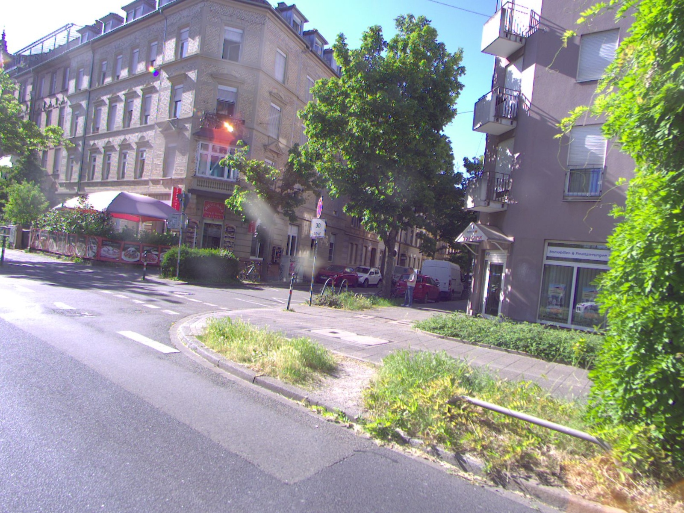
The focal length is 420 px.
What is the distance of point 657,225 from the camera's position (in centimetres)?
342

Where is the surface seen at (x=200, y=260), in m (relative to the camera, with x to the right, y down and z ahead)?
(-5.82, 0.17, 17.60)

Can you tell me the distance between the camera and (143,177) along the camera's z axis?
2877cm

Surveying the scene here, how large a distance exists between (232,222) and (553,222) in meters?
18.6

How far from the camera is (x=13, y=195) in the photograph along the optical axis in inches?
1139

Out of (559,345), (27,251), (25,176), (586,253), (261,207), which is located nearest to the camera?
(559,345)

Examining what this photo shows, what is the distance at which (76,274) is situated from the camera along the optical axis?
15.5 meters

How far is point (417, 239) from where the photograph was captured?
57.8 metres

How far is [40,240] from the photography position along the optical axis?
23.7 meters

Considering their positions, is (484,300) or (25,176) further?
(25,176)

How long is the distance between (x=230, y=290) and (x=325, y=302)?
4791 mm

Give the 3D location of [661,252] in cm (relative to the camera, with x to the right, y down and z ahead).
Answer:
(270, -3, 346)

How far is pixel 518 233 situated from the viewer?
45.5ft

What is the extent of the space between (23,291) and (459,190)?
2683 cm

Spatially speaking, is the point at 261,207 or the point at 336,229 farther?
the point at 336,229

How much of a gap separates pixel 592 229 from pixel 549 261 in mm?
1567

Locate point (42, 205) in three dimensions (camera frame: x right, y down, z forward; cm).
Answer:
(-2413, -395, 3505)

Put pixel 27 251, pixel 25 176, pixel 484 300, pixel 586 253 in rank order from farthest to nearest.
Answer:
1. pixel 25 176
2. pixel 27 251
3. pixel 484 300
4. pixel 586 253

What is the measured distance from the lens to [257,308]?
12.3 meters

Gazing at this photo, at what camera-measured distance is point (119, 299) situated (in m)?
10.3

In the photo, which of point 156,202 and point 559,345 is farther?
point 156,202

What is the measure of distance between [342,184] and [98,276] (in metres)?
9.52

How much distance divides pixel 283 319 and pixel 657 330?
7917mm
